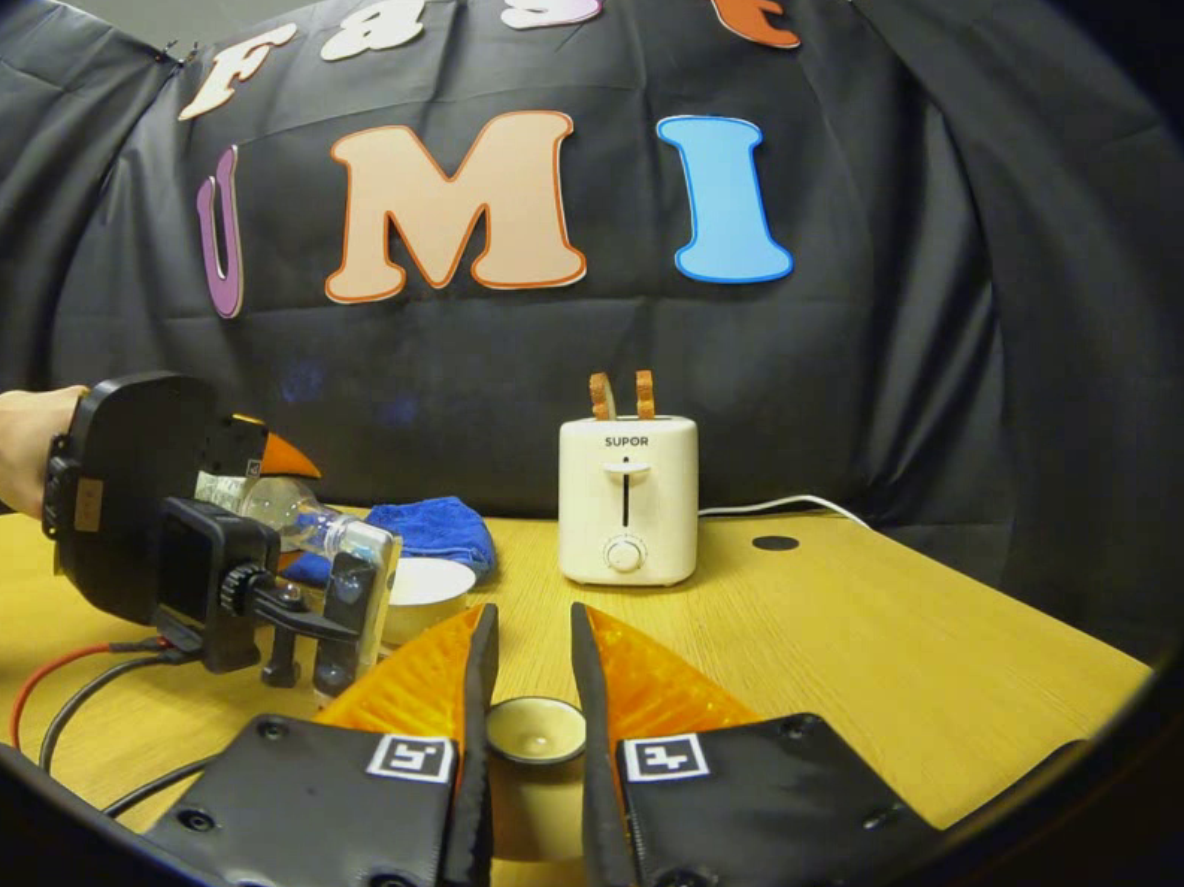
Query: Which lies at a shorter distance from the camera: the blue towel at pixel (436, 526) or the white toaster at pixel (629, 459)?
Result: the white toaster
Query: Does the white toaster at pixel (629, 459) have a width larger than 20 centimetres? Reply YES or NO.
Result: NO
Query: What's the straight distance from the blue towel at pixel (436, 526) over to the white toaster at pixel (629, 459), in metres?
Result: 0.239 metres
